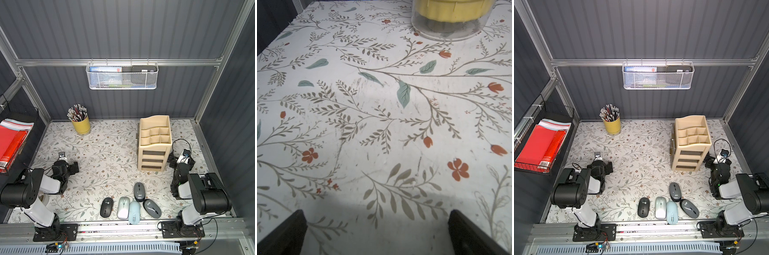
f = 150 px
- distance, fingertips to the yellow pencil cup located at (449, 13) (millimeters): 225
